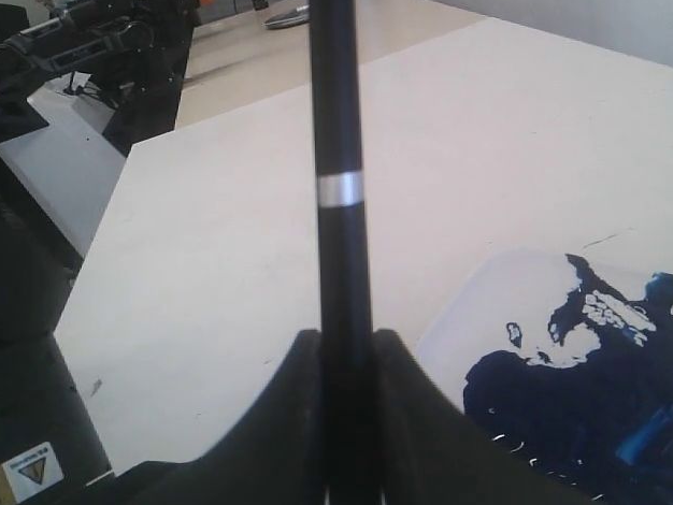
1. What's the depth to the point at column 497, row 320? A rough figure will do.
Roughly 14 inches from the viewpoint.
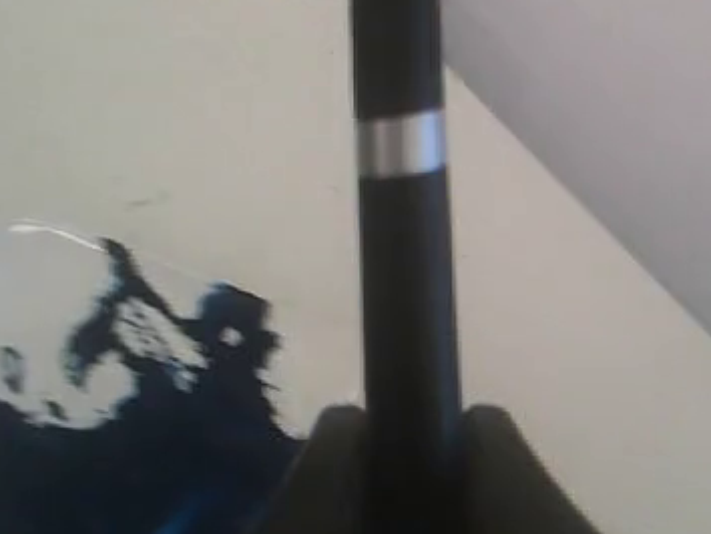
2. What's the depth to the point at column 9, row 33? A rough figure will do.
Roughly 22 inches from the viewpoint.
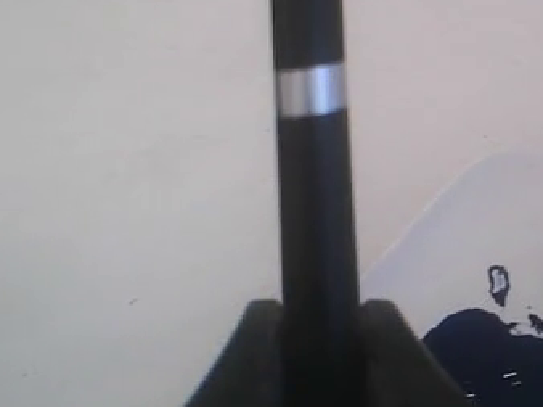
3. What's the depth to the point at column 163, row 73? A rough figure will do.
Roughly 23 inches from the viewpoint.
